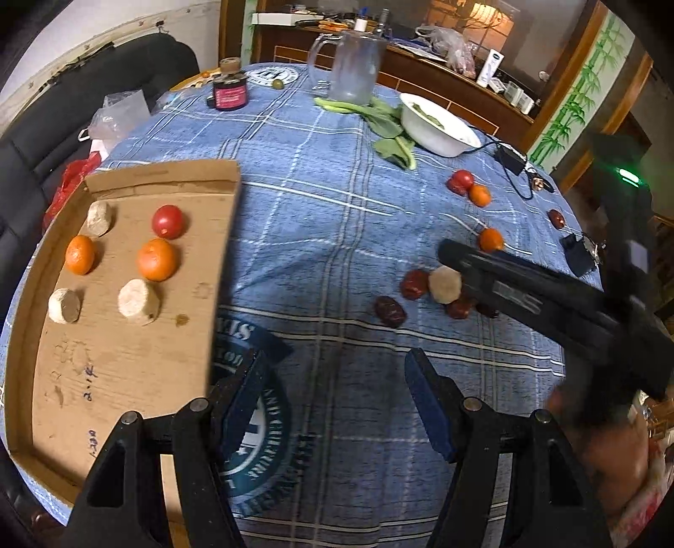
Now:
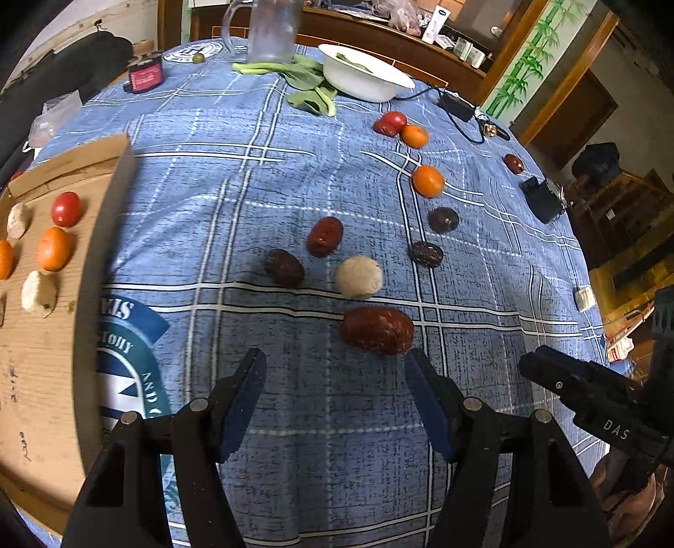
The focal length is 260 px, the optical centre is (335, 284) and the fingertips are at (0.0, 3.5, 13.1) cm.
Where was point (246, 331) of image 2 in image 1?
[359, 360]
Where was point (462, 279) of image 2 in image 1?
[511, 328]
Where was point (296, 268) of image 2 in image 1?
[401, 313]
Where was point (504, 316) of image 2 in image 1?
[539, 359]
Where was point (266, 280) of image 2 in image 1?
[375, 320]
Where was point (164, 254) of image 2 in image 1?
[283, 286]
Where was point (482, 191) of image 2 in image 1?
[531, 250]
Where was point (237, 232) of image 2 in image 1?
[350, 276]
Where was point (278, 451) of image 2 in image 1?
[379, 454]
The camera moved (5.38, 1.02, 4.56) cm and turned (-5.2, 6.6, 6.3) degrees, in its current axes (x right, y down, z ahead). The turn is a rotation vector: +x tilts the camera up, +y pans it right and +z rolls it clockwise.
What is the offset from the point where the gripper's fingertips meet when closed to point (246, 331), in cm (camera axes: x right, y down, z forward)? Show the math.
Match in image 1: (359, 360)
Lens distortion: too large to triangulate
Depth by eye ≈ 14.4 cm
Right of the camera ≈ -5.3 cm
Down from the camera ≈ 2.7 cm
Offset = (right, down, depth) - fingertips = (-5.3, 2.7, 14.4) - (0.0, 3.5, 13.1) = (-5.3, -0.8, 1.3) cm
Would the fingertips close on that exact spot? no
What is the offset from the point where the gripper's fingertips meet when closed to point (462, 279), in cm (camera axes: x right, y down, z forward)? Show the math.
Match in image 1: (511, 328)
Lens distortion: too large to triangulate
Depth by eye ≈ 20.7 cm
Right of the camera ≈ 11.0 cm
Down from the camera ≈ -0.5 cm
Offset = (right, down, depth) - fingertips = (11.0, -0.5, 20.7) - (0.0, 3.5, 13.1) = (11.0, -4.0, 7.6) cm
Would the fingertips close on that exact spot? no
